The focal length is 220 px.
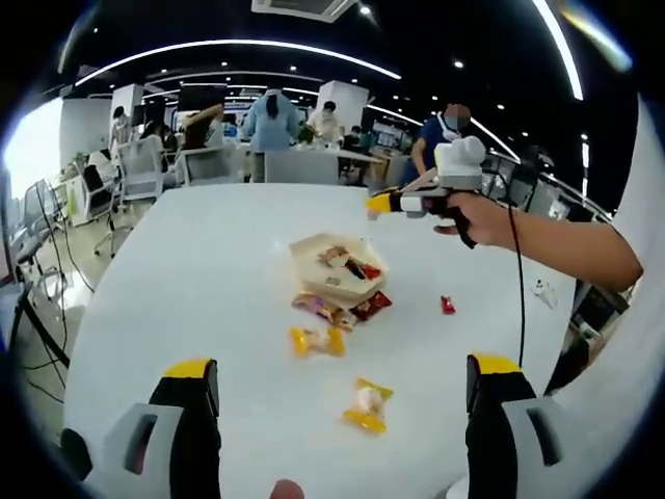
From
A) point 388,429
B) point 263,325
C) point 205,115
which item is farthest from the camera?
point 205,115

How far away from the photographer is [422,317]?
0.388 m

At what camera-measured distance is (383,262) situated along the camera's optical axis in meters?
0.476

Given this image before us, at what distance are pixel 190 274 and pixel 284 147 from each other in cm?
210.2

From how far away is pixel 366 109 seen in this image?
3.239 m

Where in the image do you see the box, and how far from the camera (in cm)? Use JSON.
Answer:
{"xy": [338, 268], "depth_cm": 46.5}

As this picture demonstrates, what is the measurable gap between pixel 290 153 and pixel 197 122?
0.873m

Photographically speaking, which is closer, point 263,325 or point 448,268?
point 263,325

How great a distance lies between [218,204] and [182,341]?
56.2cm

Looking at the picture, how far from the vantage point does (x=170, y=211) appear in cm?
58.0

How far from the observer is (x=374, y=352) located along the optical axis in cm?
30.5

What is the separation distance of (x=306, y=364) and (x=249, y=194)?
0.719 m

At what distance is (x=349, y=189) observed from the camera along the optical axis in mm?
1088

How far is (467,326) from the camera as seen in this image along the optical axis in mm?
378

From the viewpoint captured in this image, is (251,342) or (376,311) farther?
(376,311)

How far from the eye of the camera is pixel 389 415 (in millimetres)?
220

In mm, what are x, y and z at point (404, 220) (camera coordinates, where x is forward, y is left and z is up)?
(833, -262, 141)

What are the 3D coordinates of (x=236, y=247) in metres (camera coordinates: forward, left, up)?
(0.475, 0.237, 0.021)
